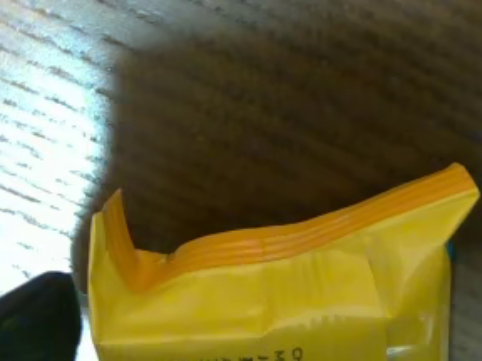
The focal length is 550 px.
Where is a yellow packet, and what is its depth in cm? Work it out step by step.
Position in the image: (285, 318)
Opposite edges: (89, 288), (449, 288)
Size in the image = 449 − 89 = 360 px
Actual size ≈ 5.0 cm
Depth = focal length × actual size ÷ size in the image = 550 × 5.0 ÷ 360 = 7.6 cm
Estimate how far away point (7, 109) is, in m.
0.091
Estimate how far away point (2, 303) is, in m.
0.078
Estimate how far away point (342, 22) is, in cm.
8.5
